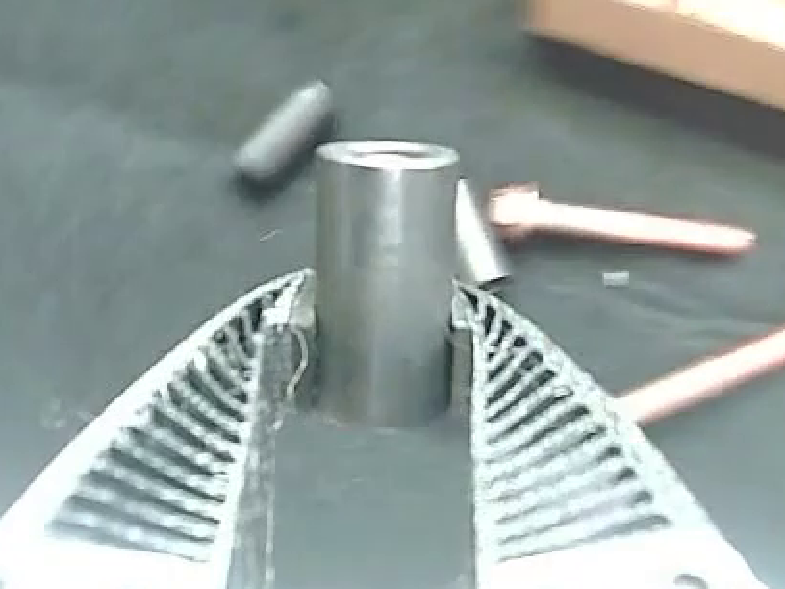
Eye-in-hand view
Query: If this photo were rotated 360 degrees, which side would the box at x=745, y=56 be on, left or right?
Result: Right
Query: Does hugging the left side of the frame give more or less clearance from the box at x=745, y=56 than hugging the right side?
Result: More
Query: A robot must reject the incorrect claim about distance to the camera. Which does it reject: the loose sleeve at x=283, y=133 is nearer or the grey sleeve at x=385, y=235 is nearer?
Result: The loose sleeve is nearer
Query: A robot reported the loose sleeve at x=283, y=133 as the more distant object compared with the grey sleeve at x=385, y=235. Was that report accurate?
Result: Yes
